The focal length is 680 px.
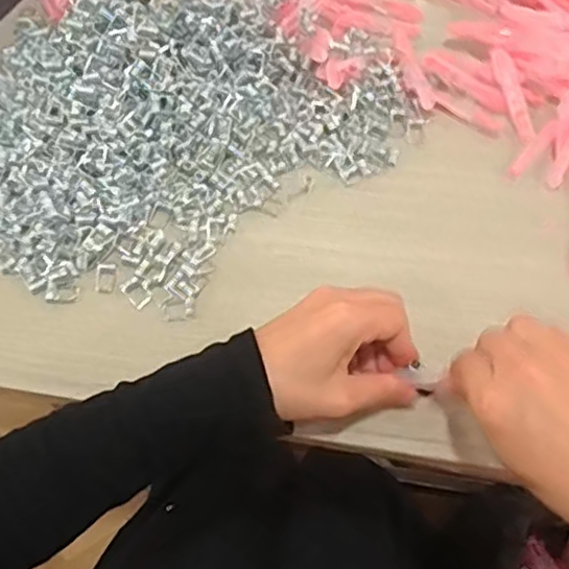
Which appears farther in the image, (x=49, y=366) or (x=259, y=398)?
(x=49, y=366)

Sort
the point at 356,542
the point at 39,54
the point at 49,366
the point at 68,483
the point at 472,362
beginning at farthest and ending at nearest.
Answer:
1. the point at 356,542
2. the point at 39,54
3. the point at 49,366
4. the point at 472,362
5. the point at 68,483

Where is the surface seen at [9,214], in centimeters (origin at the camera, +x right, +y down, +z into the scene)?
(-20.1, -5.1, 48.2)

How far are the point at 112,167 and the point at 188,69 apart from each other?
102 mm

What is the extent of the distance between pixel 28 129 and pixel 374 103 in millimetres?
264

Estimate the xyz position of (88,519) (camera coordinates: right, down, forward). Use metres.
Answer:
(-0.113, 0.135, 0.369)

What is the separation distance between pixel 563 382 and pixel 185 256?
0.26 m

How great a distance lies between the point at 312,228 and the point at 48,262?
19.0 cm

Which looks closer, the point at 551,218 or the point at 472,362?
the point at 472,362

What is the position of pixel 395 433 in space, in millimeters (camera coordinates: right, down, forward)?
(67, 93, 420)

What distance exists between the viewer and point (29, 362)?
0.44m

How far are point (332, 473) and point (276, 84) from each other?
392mm

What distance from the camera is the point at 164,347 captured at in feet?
1.47

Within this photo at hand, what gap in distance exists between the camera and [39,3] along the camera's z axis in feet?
1.93

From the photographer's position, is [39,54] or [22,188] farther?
[39,54]

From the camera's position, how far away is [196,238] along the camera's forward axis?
0.48 m

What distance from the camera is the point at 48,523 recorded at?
1.137 feet

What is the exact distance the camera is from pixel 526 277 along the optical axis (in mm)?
481

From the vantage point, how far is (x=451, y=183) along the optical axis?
1.695 feet

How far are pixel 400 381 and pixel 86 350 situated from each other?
0.21 metres

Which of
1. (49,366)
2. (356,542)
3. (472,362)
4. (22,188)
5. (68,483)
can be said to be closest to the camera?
(68,483)

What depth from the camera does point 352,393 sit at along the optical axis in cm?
38.8

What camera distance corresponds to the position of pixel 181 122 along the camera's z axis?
20.38 inches
